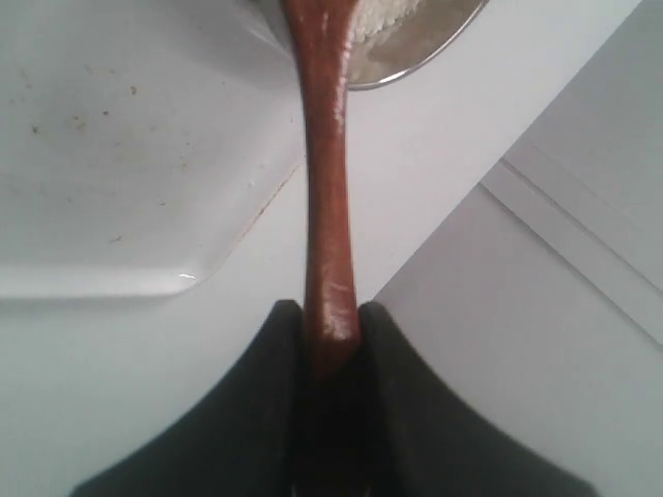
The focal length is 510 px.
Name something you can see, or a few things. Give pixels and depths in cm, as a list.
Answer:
- reddish-brown wooden spoon [326, 186]: 10.4 cm
- tray [125, 165]: 26.4 cm

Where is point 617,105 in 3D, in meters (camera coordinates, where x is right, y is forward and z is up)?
(0.461, 0.826, 0.192)

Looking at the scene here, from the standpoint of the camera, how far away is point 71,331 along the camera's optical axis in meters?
0.324

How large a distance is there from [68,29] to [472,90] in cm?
32.9

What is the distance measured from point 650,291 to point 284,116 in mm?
714

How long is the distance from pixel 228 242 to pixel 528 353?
65.2 cm

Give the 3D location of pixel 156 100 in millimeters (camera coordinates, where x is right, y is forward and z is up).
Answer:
(-84, 250, 60)

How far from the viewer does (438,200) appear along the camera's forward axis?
55.5 centimetres

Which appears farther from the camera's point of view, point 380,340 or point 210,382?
point 210,382

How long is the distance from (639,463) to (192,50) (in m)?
0.836

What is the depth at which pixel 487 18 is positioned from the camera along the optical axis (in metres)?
0.380

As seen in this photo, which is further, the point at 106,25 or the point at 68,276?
the point at 68,276

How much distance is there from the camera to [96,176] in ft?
0.844

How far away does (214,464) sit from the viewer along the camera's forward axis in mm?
63

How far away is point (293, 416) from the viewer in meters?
0.088

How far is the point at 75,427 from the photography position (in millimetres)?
399

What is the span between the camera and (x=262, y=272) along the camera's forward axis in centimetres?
42.3

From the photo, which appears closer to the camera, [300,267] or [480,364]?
[300,267]
